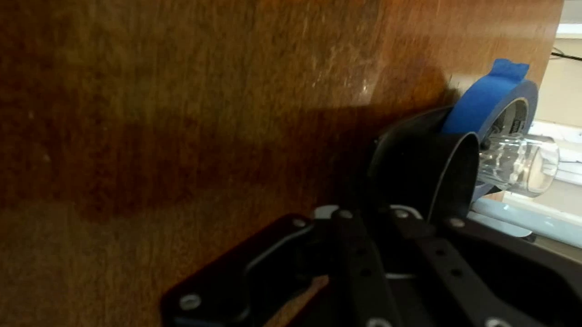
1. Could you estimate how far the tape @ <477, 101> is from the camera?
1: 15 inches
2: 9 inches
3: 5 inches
2
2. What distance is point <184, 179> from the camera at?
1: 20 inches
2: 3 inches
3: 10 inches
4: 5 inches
4
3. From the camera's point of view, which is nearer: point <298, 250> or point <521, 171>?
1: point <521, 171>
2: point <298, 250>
2
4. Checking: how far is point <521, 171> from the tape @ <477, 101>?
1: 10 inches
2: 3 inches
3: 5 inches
2
